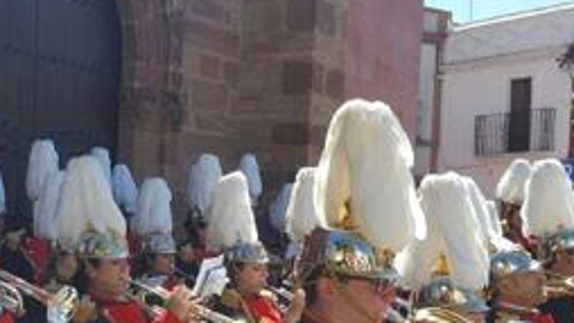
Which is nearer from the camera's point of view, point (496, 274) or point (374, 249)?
point (374, 249)

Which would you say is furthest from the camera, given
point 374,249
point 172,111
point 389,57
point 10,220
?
point 389,57

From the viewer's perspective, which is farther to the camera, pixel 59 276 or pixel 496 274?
pixel 59 276

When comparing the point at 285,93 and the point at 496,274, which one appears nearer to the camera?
the point at 496,274

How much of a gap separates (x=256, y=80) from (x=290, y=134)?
759 mm

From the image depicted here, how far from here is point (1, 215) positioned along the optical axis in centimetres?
750

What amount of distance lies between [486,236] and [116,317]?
1.79m

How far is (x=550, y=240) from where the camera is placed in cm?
576

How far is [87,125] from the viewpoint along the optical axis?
969cm

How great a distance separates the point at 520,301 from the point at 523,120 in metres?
26.9

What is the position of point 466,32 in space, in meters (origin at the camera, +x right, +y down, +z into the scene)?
(5.65, -4.04, 32.78)

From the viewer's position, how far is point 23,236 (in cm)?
769

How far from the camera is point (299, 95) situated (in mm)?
11150

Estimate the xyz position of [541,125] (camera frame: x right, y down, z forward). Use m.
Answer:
(7.39, -1.01, 30.14)

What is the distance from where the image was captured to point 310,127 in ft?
36.4

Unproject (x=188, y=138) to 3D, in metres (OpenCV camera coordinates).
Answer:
(-1.05, -0.24, 10.56)

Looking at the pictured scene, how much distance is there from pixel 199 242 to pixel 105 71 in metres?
2.14

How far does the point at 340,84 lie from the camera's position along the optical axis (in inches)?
459

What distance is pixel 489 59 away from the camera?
31638mm

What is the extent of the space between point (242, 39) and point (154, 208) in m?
4.99

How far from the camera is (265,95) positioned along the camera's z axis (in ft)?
37.1

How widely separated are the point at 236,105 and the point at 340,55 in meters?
1.34

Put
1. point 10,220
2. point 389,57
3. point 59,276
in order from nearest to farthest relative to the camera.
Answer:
1. point 59,276
2. point 10,220
3. point 389,57
